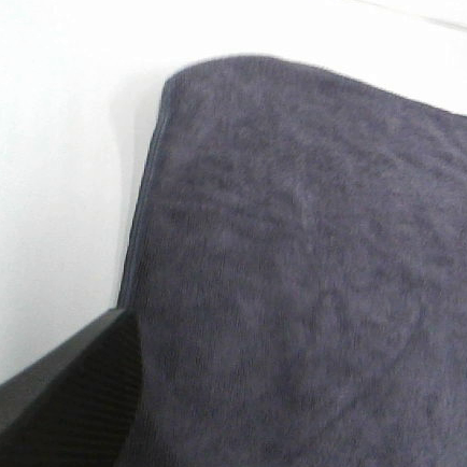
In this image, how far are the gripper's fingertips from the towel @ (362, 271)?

20.8 centimetres

